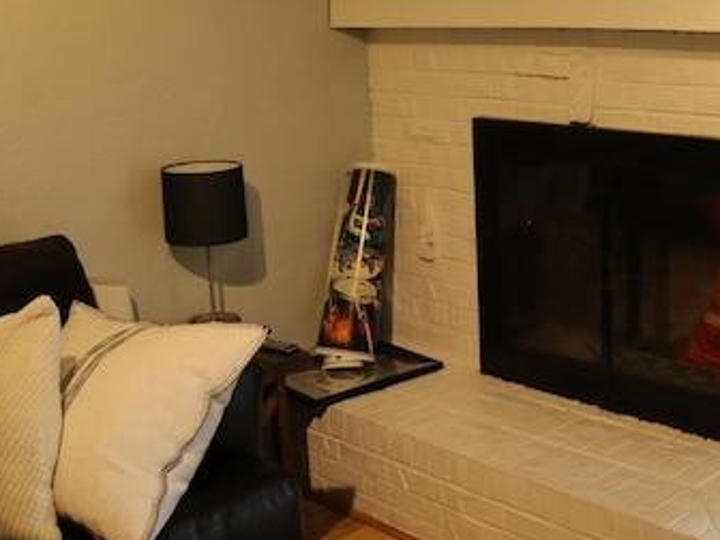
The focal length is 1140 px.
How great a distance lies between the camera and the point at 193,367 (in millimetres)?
2380

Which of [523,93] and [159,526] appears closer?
[159,526]

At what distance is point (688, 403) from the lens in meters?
2.98

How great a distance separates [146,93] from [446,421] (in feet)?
4.11

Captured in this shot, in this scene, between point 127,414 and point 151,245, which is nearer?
point 127,414

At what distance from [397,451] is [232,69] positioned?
48.6 inches

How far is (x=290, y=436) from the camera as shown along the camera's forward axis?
10.8ft

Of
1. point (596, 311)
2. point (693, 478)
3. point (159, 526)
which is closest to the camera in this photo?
point (159, 526)

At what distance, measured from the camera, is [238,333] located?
243cm

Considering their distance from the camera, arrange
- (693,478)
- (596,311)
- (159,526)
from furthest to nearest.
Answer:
(596,311) → (693,478) → (159,526)

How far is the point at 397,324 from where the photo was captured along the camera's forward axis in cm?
388

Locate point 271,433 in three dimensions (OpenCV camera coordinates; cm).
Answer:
(-26, 48, 334)

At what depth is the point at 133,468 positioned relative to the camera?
230 cm

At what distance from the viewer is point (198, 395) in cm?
236

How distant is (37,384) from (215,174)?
0.98 m

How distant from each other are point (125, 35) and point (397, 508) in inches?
59.7

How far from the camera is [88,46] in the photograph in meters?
3.12

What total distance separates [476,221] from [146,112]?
104 cm

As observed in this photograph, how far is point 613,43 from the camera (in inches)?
118

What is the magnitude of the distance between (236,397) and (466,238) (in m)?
1.20

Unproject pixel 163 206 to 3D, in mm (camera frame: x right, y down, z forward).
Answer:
(-547, -178, 3236)

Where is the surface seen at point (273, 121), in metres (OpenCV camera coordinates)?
(-0.27, -0.46, 3.56)

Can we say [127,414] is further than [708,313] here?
No
